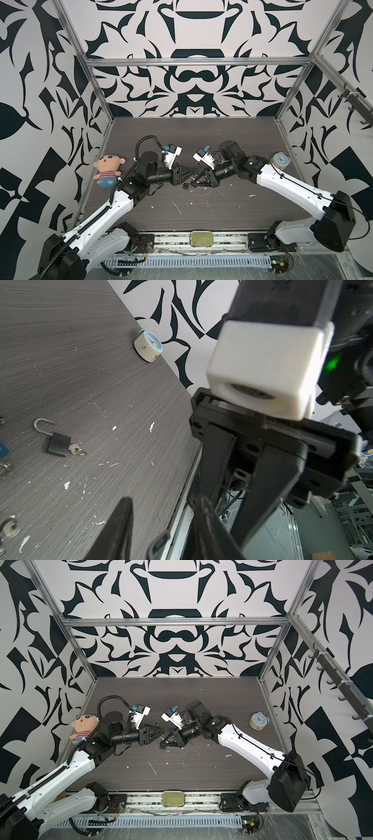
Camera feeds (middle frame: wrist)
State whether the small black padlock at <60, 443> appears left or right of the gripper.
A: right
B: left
B
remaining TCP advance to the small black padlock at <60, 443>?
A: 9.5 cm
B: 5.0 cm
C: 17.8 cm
C
